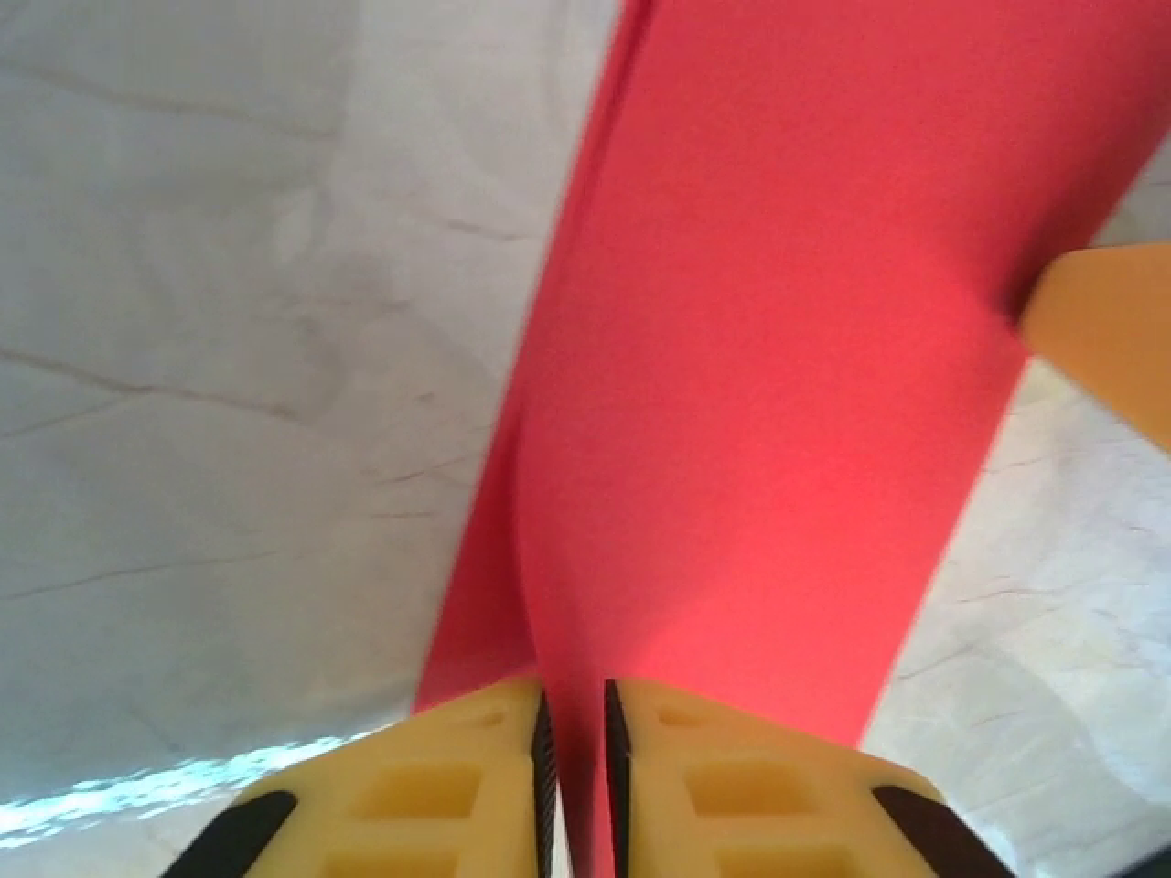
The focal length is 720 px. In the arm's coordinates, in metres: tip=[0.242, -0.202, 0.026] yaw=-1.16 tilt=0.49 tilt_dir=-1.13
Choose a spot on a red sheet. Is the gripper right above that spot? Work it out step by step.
Red sheet: at (824, 196)
Spot straight below the gripper: (575, 705)
Offset right in the picture ≈ 0.041 m
Offset up in the picture ≈ 0.061 m
Picture right, in the arm's axes = (cos(yaw), sin(yaw)) = (cos(-1.16), sin(-1.16)) = (0.399, -0.917)
Picture up, in the arm's axes = (-sin(yaw), cos(yaw)) = (0.917, 0.399)
Move = offset right × picture right + offset up × picture up = 0.041 × (0.399, -0.917) + 0.061 × (0.917, 0.399) = (0.072, -0.013) m
Goal = tip + move = (0.242, -0.202) + (0.072, -0.013) = (0.314, -0.215) m
Length of the move = √(0.072² + (-0.013)²) = 0.073 m
Lined up (within 0.02 m)? 0.073 ≥ 0.02, so no
